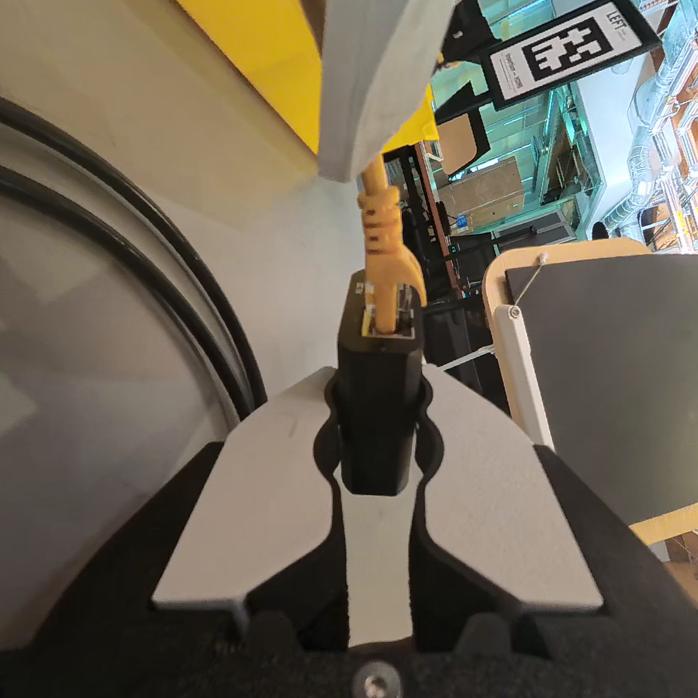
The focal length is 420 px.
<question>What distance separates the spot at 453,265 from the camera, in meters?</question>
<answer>Around 2.359 m</answer>
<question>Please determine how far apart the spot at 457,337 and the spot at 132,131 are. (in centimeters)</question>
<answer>Around 174.3 cm</answer>
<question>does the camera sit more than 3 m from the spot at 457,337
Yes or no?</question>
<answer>No</answer>
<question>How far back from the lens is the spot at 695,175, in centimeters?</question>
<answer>Around 412.6 cm</answer>
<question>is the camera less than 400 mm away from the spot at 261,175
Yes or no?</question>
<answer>Yes</answer>
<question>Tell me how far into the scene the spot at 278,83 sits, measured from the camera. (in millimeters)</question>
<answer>Around 295 mm</answer>
